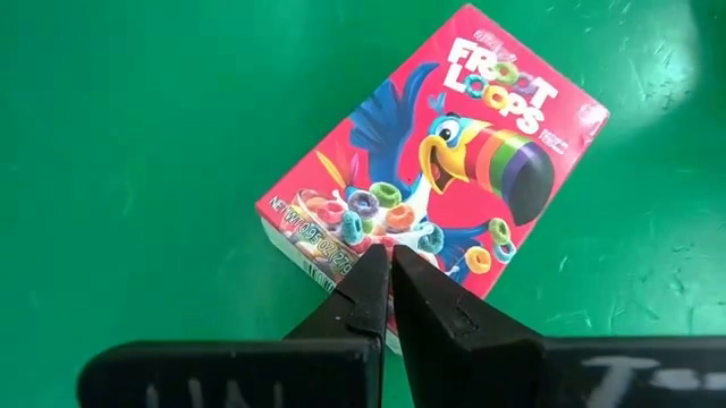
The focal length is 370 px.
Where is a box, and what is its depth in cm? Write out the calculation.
Pixel: (432, 176)
Edge pixels: (354, 112), (522, 242)
Apparent size = √((522 - 354)² + (242 - 112)²) = 212 px
Physical size ≈ 6.9 cm
Distance = focal length · physical size / apparent size = 370 · 6.9 / 212 = 12.0 cm
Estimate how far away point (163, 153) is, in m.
0.153
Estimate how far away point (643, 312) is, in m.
0.160
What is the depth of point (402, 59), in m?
0.183
